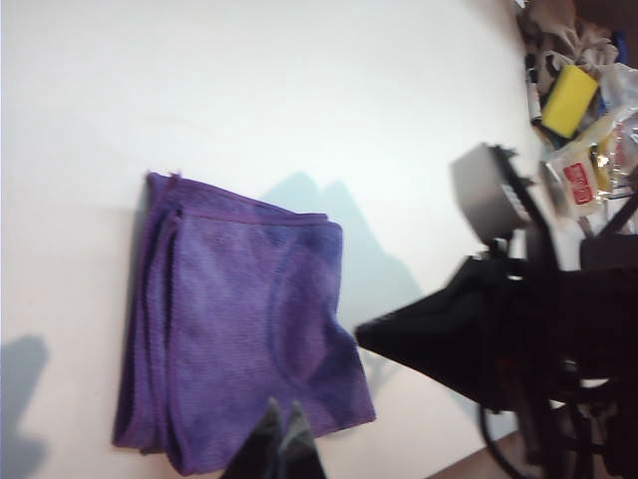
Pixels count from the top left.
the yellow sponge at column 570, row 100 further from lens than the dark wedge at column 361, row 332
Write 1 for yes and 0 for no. 1
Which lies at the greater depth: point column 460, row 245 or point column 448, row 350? Point column 460, row 245
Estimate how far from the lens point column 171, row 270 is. About 9.6 inches
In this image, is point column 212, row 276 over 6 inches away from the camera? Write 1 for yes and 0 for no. 1
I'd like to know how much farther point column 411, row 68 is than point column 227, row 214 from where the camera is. About 9.1 inches
